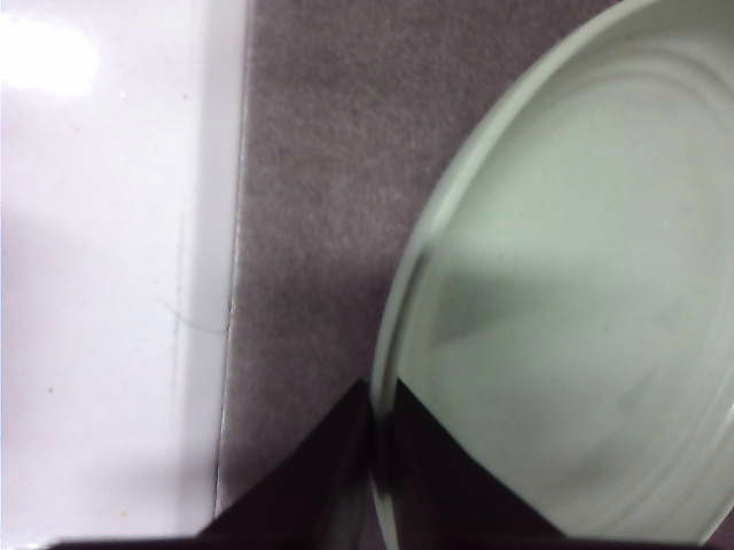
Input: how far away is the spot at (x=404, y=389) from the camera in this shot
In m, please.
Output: about 0.113 m
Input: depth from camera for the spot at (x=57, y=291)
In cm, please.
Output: about 17.0 cm
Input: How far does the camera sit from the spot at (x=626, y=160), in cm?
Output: about 13.6 cm
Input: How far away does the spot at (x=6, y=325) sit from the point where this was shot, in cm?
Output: about 16.8 cm
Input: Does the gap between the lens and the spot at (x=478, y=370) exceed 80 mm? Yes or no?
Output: yes
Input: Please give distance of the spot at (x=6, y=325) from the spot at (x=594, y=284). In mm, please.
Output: about 183 mm
